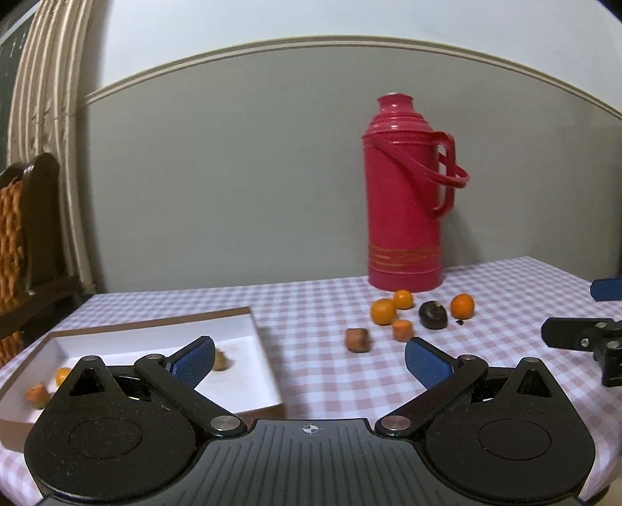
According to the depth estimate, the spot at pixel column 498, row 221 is 63 centimeters from the camera.
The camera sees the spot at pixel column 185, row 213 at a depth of 62 centimeters.
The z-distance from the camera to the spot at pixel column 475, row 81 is 53 centimeters.
